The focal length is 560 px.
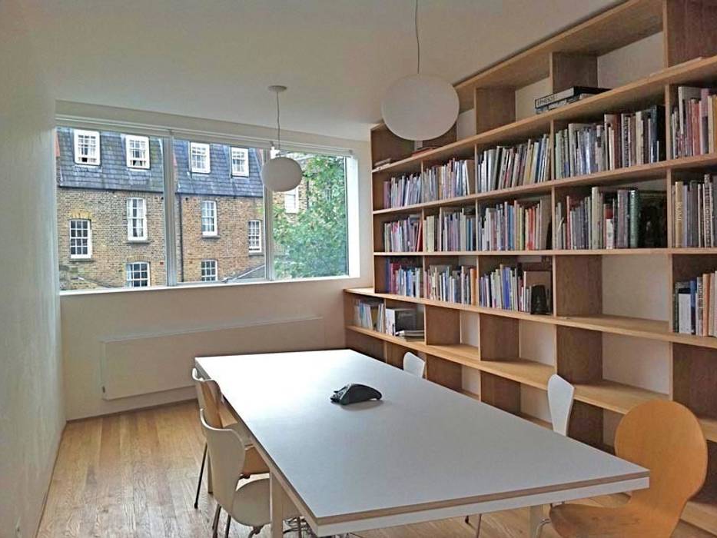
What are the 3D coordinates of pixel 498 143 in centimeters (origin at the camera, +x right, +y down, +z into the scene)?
(98, -88, 395)

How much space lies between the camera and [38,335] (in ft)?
10.0

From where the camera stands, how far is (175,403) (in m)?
5.02

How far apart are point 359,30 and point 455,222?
1.67 metres

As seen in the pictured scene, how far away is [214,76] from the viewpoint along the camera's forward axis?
3872 mm

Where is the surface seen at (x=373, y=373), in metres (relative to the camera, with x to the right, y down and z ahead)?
(0.08, 0.54, 2.91)

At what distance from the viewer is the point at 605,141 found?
117 inches

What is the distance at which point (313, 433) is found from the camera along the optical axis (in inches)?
76.0

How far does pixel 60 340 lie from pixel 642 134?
4.22 metres

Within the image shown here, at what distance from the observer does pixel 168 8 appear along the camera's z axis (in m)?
2.81

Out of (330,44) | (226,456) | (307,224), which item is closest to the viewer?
(226,456)

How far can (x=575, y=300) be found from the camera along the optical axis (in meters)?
3.35

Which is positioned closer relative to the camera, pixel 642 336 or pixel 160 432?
pixel 642 336

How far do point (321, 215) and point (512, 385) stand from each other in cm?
288

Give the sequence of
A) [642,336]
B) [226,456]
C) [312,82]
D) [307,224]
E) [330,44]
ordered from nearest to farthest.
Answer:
[226,456] < [642,336] < [330,44] < [312,82] < [307,224]

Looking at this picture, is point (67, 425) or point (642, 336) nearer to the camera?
point (642, 336)

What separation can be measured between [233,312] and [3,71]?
3308mm

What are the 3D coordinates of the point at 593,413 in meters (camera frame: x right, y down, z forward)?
(1.41, 0.86, 3.36)

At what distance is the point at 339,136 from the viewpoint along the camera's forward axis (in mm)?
5949

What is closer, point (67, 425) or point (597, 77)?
point (597, 77)

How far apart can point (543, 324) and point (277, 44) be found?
2.50 meters

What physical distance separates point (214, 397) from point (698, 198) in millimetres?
2323

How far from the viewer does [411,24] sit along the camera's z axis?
3.05 m
